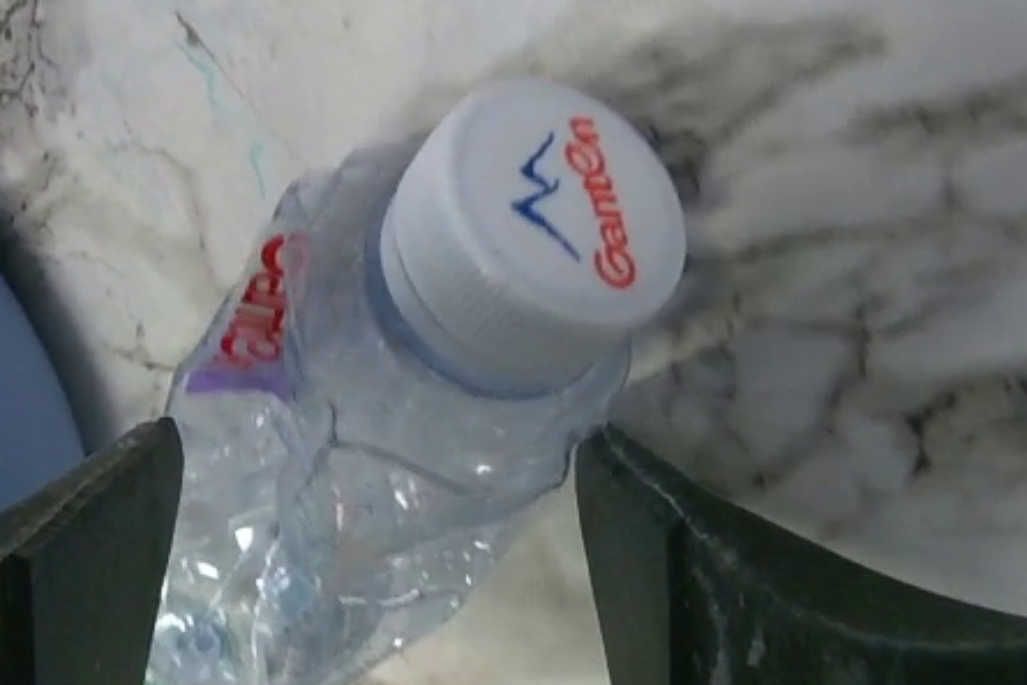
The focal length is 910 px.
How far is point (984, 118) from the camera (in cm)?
9.8
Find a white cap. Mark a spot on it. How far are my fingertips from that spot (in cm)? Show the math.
Where the fingertips would meet: at (375, 443), depth ~ 14.9 cm
White cap: at (534, 227), depth ~ 10.3 cm
Forward = object depth - fingertip depth = 10.3 - 14.9 = -4.6 cm
Right of the fingertips ~ 2.0 cm
Down from the fingertips ~ -3.1 cm
Total distance = sqrt(forward**2 + right**2 + down**2) = sqrt((-4.6)**2 + 2.0**2 + (-3.1)**2) = 5.9 cm
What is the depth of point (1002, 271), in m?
0.104
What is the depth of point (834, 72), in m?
0.104
